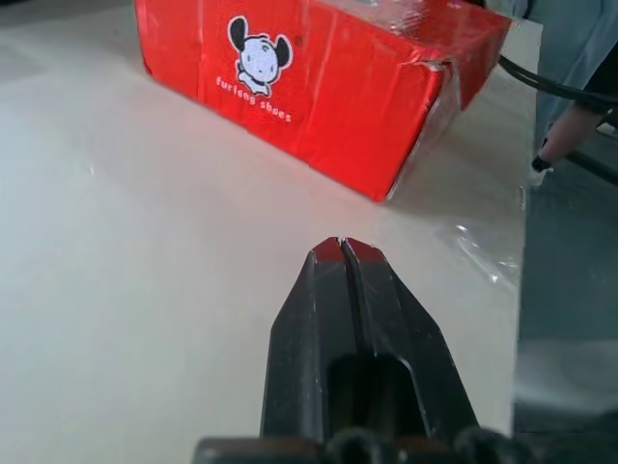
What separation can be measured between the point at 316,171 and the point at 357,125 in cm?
3.9

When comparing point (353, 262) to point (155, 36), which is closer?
point (353, 262)

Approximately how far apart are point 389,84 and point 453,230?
0.279 feet

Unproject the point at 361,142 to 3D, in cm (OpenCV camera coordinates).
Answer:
(2.6, -4.5, 18.7)

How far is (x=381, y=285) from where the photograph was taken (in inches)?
2.83

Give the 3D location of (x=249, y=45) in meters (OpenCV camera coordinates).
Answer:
(-0.030, -0.095, 0.190)

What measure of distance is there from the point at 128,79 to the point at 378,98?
6.39 inches

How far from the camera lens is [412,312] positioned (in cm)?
6.8

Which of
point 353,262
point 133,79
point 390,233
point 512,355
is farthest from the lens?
point 133,79

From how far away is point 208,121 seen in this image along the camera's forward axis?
0.22 m

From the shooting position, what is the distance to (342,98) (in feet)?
0.59

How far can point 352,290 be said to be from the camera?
71 millimetres

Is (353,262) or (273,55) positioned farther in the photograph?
(273,55)

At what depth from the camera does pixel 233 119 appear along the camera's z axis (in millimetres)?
223

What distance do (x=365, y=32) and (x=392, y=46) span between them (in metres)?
0.01

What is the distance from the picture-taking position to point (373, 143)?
18.5 cm

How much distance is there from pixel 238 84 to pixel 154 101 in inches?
2.27

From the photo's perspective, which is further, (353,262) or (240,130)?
(240,130)

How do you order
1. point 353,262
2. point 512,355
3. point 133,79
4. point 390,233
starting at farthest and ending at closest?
point 133,79 → point 390,233 → point 512,355 → point 353,262

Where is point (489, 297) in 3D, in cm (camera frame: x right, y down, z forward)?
(8.4, 2.9, 17.6)

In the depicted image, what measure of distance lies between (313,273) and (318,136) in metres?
0.14

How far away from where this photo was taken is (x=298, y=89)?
18.9 centimetres

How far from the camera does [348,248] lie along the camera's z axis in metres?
0.09
